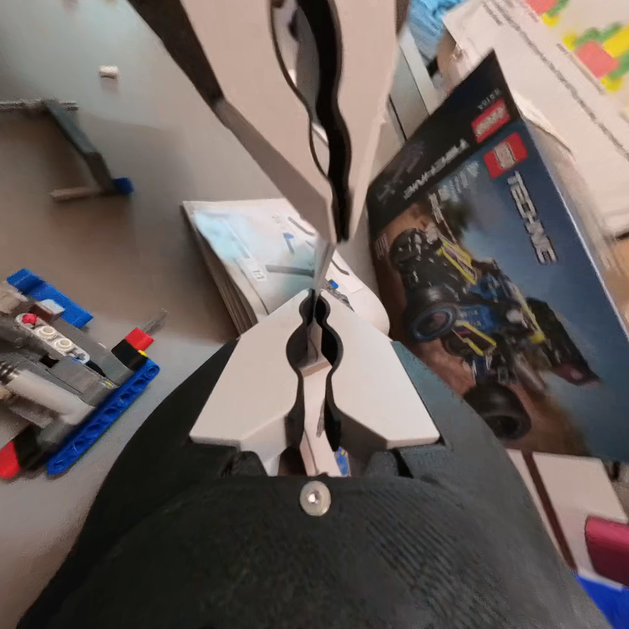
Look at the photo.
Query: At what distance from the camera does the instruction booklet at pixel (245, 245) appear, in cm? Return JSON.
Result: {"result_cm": 18.8}
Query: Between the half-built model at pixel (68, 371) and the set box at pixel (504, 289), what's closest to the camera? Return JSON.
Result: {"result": "half-built model"}
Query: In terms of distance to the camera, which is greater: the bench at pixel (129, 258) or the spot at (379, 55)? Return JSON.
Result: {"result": "bench at pixel (129, 258)"}
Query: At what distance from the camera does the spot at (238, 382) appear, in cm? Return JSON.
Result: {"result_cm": 7.8}
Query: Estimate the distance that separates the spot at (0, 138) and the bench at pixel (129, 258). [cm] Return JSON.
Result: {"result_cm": 9.2}
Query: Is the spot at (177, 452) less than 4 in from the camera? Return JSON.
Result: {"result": true}
